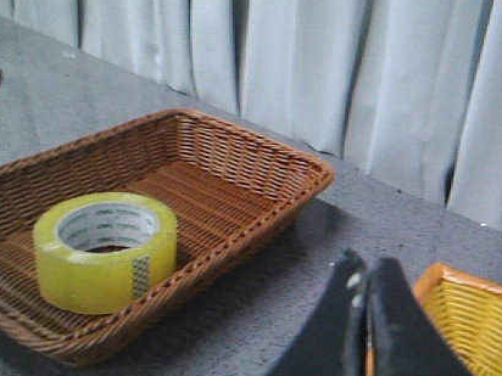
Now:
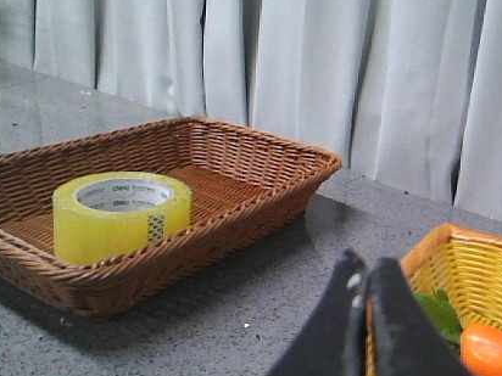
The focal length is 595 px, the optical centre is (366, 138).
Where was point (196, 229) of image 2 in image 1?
[183, 276]
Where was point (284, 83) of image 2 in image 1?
[276, 67]
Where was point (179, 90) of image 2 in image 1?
[166, 60]
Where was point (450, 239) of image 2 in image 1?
[441, 281]
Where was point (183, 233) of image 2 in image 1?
[169, 282]
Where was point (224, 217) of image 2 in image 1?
[211, 258]
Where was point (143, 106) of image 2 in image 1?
[129, 72]
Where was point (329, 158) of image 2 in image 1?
[321, 170]
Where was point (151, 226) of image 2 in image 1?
[136, 269]
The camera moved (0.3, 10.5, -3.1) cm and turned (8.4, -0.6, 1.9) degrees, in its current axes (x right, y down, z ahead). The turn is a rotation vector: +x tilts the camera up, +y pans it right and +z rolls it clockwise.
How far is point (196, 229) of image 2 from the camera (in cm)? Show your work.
Same point in image 1: (183, 276)
Lens distortion: small
Without the rotation = (183, 276) rotated by (-8.4, 0.6, -1.9) degrees = (188, 378)
Parallax in y = 378 − 229 = 149 px
Pixels from centre = 378 − 138 = 240 px
Depth = (focal length × move down − pixels from centre × move ahead) ÷ parallax = (595 × 10.5 − 240 × (-3.1)) ÷ 149 = (6247.5 − (-744)) ÷ 149 = 6991.5 ÷ 149 = 46.9 cm
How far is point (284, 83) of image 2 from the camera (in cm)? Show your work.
Same point in image 1: (276, 67)
Lens distortion: small
Without the rotation = (276, 67) rotated by (-8.4, 0.6, -1.9) degrees = (282, 157)
Parallax in y = 157 − 83 = 74 px
Pixels from centre = 157 − 138 = 19 px
Depth = (focal length × move down − pixels from centre × move ahead) ÷ parallax = (595 × 10.5 − 19 × (-3.1)) ÷ 74 = (6247.5 − (-58.9)) ÷ 74 = 6306.4 ÷ 74 = 85.2 cm
